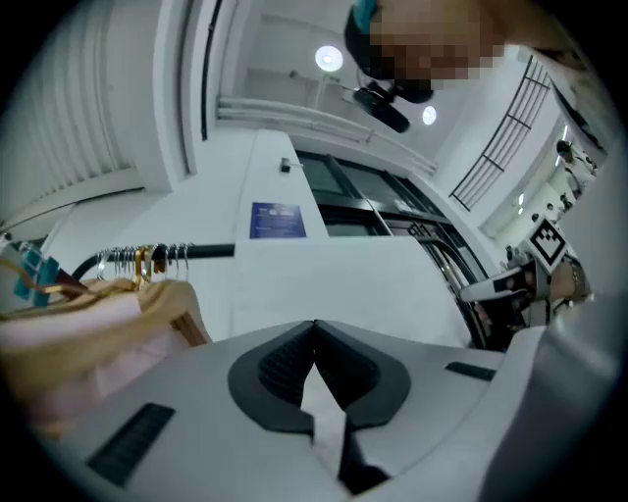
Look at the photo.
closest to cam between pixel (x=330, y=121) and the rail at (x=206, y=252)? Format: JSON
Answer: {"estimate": "rail at (x=206, y=252)"}
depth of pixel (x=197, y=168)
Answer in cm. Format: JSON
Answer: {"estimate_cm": 97.1}
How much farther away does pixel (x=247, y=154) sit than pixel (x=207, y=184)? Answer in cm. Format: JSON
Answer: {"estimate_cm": 46.2}
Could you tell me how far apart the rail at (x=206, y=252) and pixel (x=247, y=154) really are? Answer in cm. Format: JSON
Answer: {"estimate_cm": 161.9}
